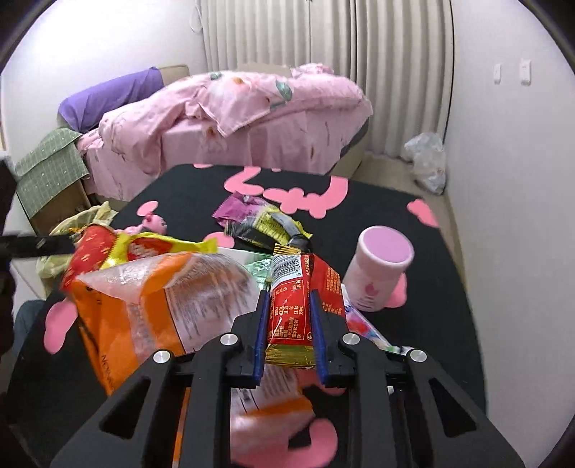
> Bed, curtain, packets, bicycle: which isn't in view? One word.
Bicycle
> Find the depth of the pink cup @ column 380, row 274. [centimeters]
approx. 16.5 cm
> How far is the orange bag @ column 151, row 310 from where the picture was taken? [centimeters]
approx. 9.7 cm
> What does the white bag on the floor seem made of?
Thin plastic
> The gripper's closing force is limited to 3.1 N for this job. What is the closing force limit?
The closing force limit is 3.1 N.
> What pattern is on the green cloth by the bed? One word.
Checked
